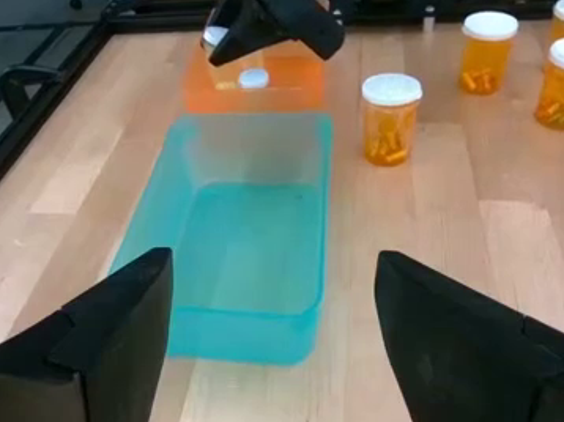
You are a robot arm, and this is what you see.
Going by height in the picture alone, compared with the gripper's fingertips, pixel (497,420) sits lower.
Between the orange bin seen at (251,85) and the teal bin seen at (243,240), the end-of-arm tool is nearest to the teal bin.
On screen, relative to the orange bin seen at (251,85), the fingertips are lower.
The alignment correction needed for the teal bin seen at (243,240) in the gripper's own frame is 0.1 inches left and 4.7 inches down.
